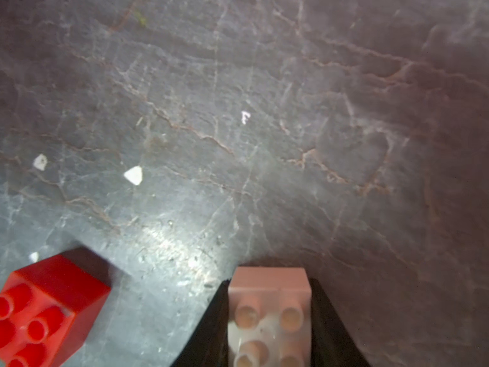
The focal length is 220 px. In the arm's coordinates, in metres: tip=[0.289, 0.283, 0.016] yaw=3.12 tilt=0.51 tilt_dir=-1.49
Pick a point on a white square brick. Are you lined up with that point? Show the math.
White square brick: pixel (269, 303)
Going straight down, the gripper lands at: (265, 295)
Error right in the image ≈ 0.003 m
Error up in the image ≈ 0.004 m
Image right, in the arm's axes = (cos(yaw), sin(yaw)) = (cos(3.12), sin(3.12)) = (-1.000, 0.022)
Image up, in the arm's axes = (-sin(yaw), cos(yaw)) = (-0.022, -1.000)
Move = error right × image right + error up × image up = 0.003 × (-1.000, 0.022) + 0.004 × (-0.022, -1.000) = (-0.003, -0.004) m
Target = tip + move = (0.289, 0.283) + (-0.003, -0.004) = (0.286, 0.279) m
Distance to move = √((-0.003)² + (-0.004)²) = 0.005 m
Lined up (within 0.02 m)? 0.005 < 0.02, so yes
